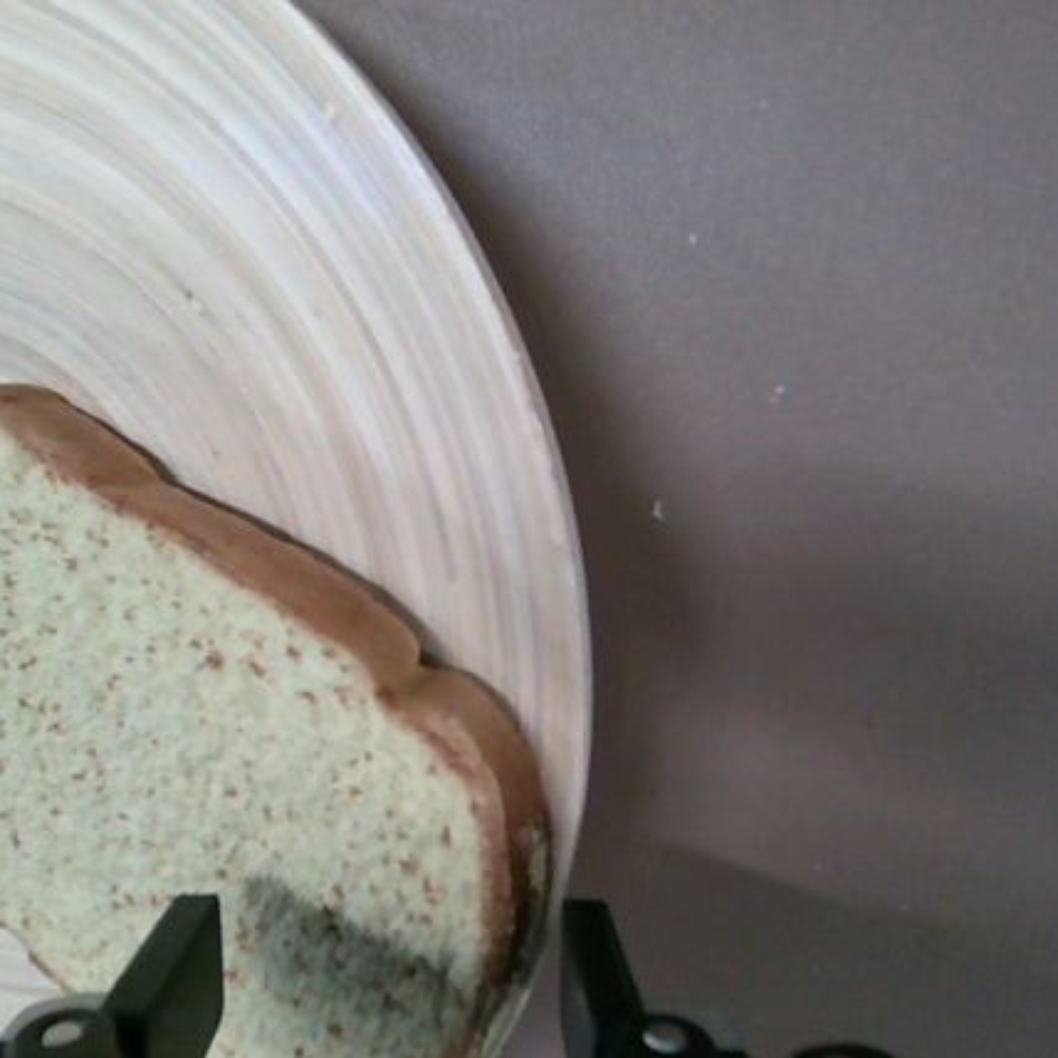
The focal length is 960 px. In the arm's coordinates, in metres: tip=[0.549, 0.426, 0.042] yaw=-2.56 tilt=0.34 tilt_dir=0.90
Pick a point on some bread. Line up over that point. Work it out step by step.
Bread: pixel (169, 705)
Going straight down, the gripper lands at: (396, 945)
Gap right in the image ≈ -0.040 m
Gap up in the image ≈ 0.039 m
Image right, in the arm's axes = (cos(yaw), sin(yaw)) = (cos(-2.56), sin(-2.56)) = (-0.836, -0.549)
Image up, in the arm's axes = (-sin(yaw), cos(yaw)) = (0.549, -0.836)
Move = gap right · image right + gap up · image up = -0.040 · (-0.836, -0.549) + 0.039 · (0.549, -0.836) = (0.055, -0.011) m
Goal = tip + move = (0.549, 0.426) + (0.055, -0.011) = (0.604, 0.415) m
Length of the move = √(0.055² + (-0.011)²) = 0.056 m
Already lined up (within 0.02 m)? 0.056 ≥ 0.02, so no
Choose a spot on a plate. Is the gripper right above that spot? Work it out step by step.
Plate: pixel (159, 211)
Going straight down, the gripper lands at: (396, 945)
Gap right in the image ≈ -0.045 m
Gap up in the image ≈ 0.123 m
Image right, in the arm's axes = (cos(yaw), sin(yaw)) = (cos(-2.56), sin(-2.56)) = (-0.836, -0.549)
Image up, in the arm's axes = (-sin(yaw), cos(yaw)) = (0.549, -0.836)
Move = gap right · image right + gap up · image up = -0.045 · (-0.836, -0.549) + 0.123 · (0.549, -0.836) = (0.105, -0.078) m
Goal = tip + move = (0.549, 0.426) + (0.105, -0.078) = (0.654, 0.348) m
Length of the move = √(0.105² + (-0.078)²) = 0.131 m
Lined up (within 0.02 m)? 0.131 ≥ 0.02, so no
